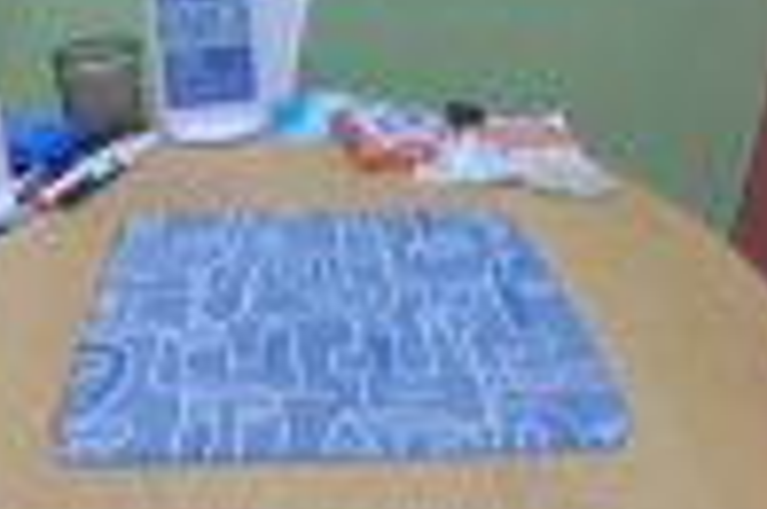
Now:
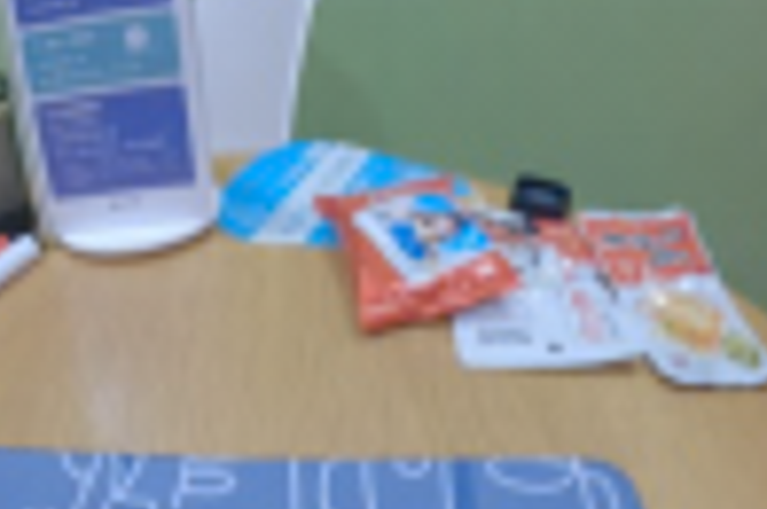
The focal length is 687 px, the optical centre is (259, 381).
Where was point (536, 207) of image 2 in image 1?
[460, 117]
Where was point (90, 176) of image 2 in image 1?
[193, 95]
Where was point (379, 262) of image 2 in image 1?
[368, 137]
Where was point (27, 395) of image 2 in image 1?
[177, 198]
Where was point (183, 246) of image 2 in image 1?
[248, 140]
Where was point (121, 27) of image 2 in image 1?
[216, 9]
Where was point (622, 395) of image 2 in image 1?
[510, 195]
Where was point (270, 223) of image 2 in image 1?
[299, 127]
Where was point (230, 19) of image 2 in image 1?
hidden
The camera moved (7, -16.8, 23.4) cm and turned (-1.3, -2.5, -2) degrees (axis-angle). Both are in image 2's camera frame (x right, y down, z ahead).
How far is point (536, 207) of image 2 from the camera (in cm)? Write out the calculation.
In image 1: (460, 117)
Lens distortion: too large to triangulate
Depth ~ 40.1 cm
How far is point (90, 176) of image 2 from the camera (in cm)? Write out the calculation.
In image 1: (193, 95)
Lens distortion: too large to triangulate
Depth ~ 37.1 cm
